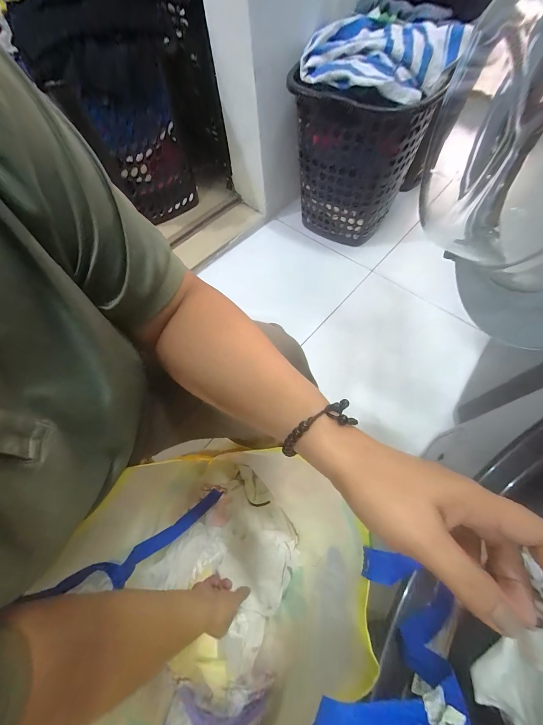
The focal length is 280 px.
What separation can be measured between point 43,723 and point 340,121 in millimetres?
1096

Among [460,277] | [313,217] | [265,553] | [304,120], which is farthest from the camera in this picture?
[313,217]

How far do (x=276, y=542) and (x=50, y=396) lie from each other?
1.799ft

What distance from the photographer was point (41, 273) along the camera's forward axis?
176 mm

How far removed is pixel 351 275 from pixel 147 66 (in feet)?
2.643

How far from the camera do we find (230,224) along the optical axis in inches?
44.50

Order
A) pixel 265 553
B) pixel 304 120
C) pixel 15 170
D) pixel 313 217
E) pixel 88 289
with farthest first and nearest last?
pixel 313 217
pixel 304 120
pixel 265 553
pixel 88 289
pixel 15 170

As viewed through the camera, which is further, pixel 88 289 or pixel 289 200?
pixel 289 200

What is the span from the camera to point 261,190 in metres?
1.054

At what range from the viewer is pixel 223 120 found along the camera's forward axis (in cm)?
94.3

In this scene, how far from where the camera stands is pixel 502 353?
69.9 centimetres

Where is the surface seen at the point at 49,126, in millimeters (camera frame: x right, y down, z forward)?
(-133, -141, 168)

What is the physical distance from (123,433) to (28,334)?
0.119 meters

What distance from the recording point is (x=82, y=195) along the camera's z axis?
0.187 metres

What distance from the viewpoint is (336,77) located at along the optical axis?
26.30 inches

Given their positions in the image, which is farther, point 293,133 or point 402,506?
point 293,133

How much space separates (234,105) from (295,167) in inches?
10.14

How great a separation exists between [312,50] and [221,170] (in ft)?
1.599

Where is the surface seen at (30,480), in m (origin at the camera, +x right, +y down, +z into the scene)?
(-0.163, 0.080, 0.189)

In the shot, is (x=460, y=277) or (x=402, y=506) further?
(x=460, y=277)

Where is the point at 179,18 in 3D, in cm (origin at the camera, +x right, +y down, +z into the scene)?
(-26.0, -97.3, 79.3)

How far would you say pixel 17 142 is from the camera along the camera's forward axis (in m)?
0.153

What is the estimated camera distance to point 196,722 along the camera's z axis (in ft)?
1.476
